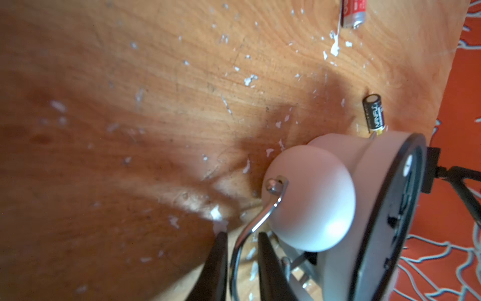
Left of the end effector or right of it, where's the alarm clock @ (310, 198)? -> Right.
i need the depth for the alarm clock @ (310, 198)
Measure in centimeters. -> Approx. 7.5 centimetres.
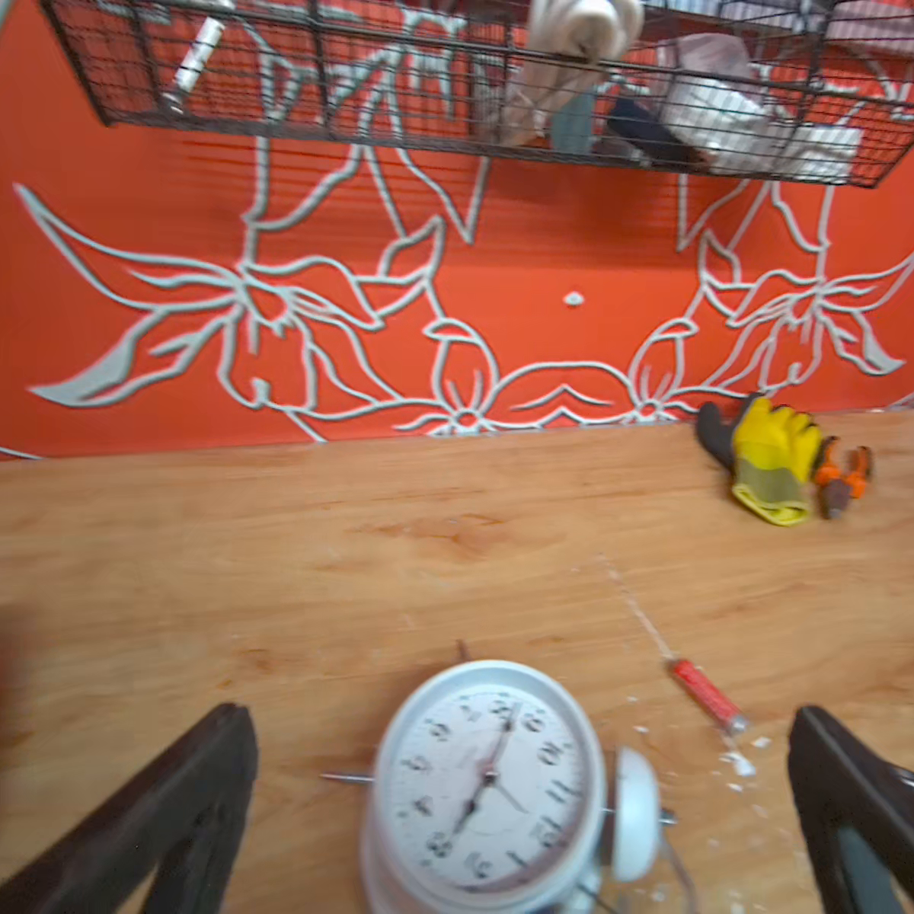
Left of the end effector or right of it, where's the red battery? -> Right.
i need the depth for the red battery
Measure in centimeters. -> Approx. 31.3 centimetres.
